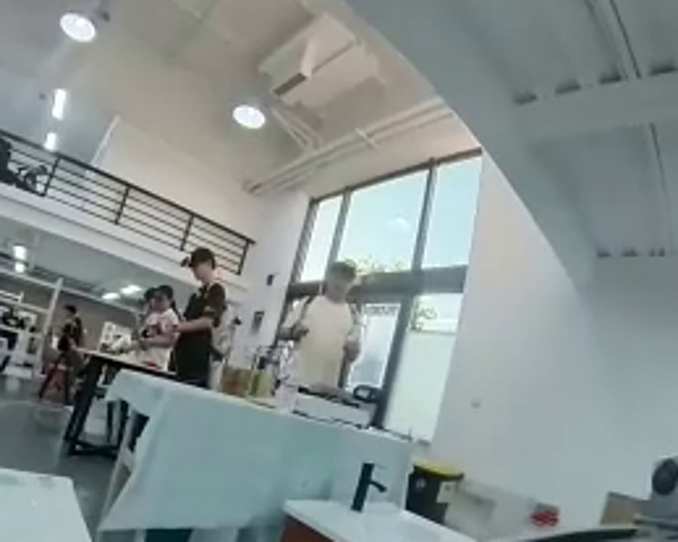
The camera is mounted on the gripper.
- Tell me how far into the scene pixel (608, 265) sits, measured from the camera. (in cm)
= 333.3
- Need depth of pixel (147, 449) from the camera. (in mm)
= 880
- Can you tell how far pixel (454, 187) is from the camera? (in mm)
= 5408
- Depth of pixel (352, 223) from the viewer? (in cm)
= 654.1
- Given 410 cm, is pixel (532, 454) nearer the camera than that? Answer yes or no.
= Yes
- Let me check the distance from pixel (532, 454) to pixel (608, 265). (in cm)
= 175.7
